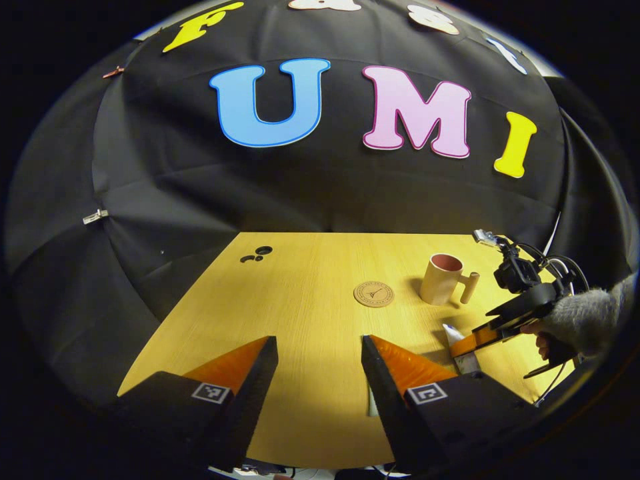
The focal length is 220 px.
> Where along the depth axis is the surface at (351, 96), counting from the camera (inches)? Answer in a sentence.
From the lens, the surface at (351, 96) is about 17.5 in away.
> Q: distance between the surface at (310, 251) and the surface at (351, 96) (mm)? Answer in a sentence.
The straight-line distance between the surface at (310, 251) and the surface at (351, 96) is 528 mm.
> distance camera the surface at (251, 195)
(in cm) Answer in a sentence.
Looking through the camera, the surface at (251, 195) is about 64.1 cm away.
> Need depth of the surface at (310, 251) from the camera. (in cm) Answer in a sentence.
Looking through the camera, the surface at (310, 251) is about 64.7 cm away.
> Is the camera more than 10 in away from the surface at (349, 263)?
Yes
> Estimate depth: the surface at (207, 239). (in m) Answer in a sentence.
The depth of the surface at (207, 239) is 0.692 m.
